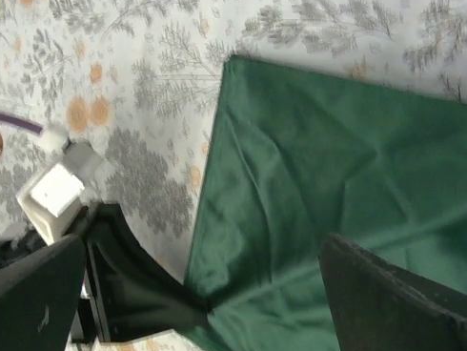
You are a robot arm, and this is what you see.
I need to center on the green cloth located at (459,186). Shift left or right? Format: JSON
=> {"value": "right"}
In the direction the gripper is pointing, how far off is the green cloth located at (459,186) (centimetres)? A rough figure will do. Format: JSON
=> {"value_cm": 6}
